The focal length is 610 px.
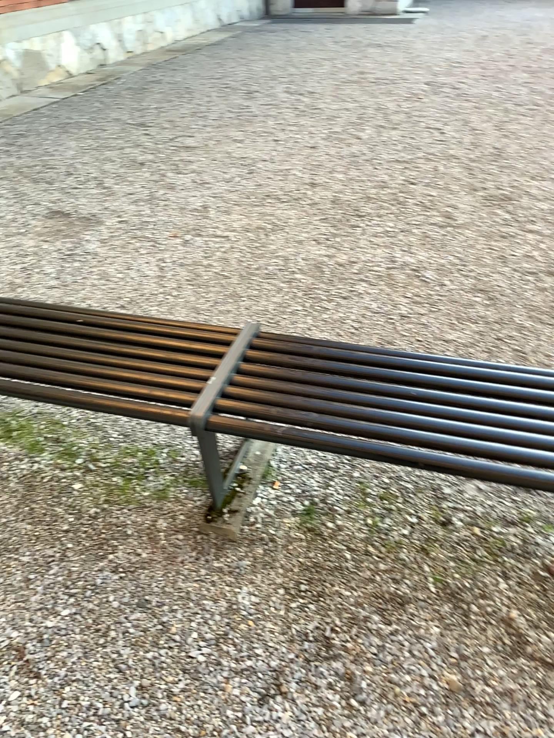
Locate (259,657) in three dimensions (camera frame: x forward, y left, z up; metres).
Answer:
(1.60, 0.04, -0.78)

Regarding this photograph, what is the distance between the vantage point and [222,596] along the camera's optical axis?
1.75m

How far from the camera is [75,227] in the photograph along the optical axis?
13.6 feet

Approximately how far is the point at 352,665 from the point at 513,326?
1.93 meters

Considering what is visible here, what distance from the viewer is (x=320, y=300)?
126 inches

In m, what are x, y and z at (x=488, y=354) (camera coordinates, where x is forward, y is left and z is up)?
(2.73, -0.95, 0.03)

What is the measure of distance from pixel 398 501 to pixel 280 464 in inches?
17.0

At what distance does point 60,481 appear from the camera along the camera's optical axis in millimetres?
2152

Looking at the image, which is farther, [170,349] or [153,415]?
[170,349]

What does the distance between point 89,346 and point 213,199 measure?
282cm

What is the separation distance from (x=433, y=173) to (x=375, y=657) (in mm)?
4247

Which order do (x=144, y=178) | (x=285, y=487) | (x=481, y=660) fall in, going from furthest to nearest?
1. (x=144, y=178)
2. (x=285, y=487)
3. (x=481, y=660)

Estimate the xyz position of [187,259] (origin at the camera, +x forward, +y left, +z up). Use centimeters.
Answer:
(368, 53, 61)

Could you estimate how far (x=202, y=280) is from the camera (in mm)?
3463

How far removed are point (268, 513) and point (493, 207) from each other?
3122mm

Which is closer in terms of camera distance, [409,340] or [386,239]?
[409,340]

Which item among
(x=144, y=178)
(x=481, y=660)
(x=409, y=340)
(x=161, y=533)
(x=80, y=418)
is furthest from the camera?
(x=144, y=178)

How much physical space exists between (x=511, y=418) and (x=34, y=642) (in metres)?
1.42

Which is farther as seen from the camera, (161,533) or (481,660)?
(161,533)

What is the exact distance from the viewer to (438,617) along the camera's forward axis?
1669 millimetres

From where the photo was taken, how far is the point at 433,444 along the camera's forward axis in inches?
61.7

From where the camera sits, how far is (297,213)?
4270 mm

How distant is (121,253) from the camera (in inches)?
149
